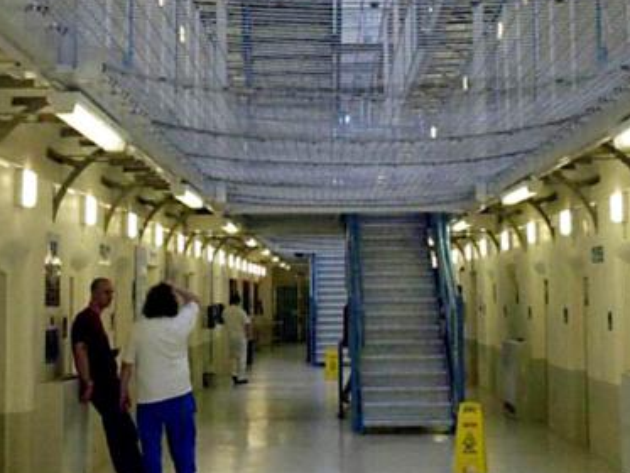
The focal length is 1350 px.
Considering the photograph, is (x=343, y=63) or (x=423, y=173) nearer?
(x=343, y=63)

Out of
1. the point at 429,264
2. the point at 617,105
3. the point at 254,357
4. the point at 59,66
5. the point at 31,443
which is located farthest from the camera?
the point at 254,357

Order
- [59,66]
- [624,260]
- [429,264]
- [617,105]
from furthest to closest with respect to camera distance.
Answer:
1. [429,264]
2. [624,260]
3. [617,105]
4. [59,66]

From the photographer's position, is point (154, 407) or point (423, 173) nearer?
point (154, 407)

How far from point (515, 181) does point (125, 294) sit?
3.69m

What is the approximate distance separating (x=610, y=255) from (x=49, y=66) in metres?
5.95

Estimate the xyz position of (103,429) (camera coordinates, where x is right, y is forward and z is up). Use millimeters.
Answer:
(-1472, 9534, -1343)

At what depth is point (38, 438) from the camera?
7.85 m

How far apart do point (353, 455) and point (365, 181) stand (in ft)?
6.99

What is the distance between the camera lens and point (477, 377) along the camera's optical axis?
18374mm

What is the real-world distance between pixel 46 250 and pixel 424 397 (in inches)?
204

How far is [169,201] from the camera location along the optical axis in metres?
12.9

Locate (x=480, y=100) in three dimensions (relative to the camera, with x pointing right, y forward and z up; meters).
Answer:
(1.10, 8.94, 0.90)

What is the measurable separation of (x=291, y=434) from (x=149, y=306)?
154 inches

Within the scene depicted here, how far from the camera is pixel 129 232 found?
36.8 ft

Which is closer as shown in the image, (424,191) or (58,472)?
(58,472)

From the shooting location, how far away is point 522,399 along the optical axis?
13713 millimetres

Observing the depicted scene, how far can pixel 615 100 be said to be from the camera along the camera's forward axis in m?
5.72

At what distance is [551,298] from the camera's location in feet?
40.3

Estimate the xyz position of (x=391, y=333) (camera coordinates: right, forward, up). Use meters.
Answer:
(0.71, 12.67, -0.90)

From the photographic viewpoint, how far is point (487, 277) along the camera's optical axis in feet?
56.3

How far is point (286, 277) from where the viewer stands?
3630cm

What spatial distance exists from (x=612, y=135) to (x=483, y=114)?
3.09m
